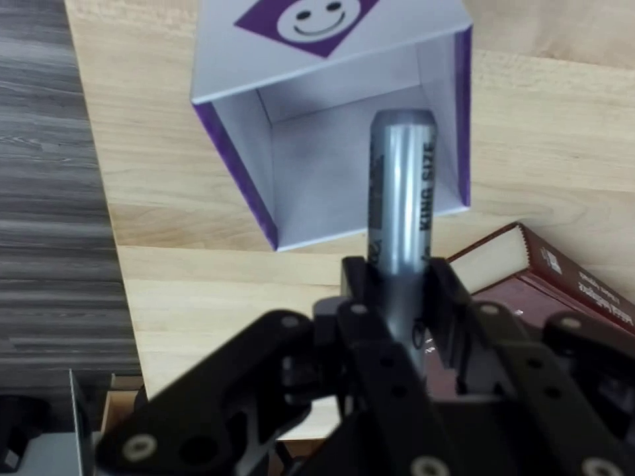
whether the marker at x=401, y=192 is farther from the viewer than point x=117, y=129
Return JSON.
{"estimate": false}
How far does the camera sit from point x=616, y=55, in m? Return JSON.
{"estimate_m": 0.240}
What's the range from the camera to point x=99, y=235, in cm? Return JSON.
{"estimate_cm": 170.8}
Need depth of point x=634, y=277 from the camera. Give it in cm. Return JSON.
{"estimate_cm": 42.4}
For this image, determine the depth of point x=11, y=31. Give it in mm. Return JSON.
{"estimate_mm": 1096}
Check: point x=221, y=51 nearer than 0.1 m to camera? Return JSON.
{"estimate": false}
